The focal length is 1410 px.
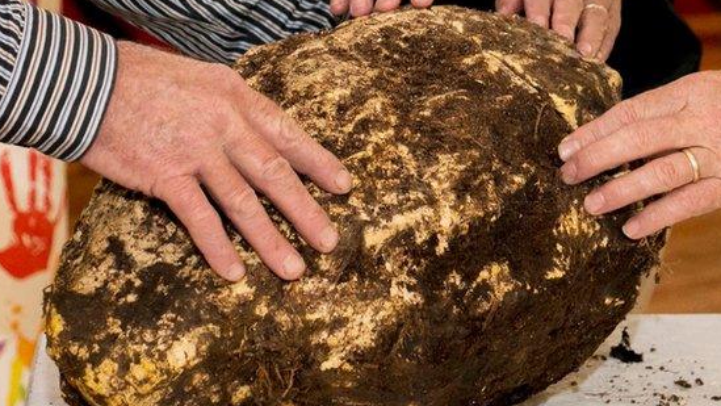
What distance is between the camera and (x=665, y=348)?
6.01 feet

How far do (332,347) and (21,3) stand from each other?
0.43 meters

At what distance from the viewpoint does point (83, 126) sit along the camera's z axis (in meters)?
1.26

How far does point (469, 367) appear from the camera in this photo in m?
1.43

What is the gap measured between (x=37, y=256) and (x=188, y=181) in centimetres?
107

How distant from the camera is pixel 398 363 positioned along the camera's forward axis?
4.51ft

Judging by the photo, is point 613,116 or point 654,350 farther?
point 654,350

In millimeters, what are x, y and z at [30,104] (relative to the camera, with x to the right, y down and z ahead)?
(-289, -86, 1237)

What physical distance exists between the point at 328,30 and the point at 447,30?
0.14m

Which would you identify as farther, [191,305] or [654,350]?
[654,350]

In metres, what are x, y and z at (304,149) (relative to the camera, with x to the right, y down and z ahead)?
(-0.05, -0.05, 1.34)

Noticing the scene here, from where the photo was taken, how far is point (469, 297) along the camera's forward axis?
140 cm

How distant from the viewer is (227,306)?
135 cm

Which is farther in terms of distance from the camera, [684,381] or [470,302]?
[684,381]

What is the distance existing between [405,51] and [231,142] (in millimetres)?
295

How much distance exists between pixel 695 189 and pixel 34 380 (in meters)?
0.83

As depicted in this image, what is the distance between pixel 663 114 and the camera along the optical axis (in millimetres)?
1493

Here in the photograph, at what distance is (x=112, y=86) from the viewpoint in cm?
127

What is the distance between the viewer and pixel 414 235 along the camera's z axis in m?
1.37

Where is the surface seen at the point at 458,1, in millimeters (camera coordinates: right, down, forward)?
(131, -268, 1875)

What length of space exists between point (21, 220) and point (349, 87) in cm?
99
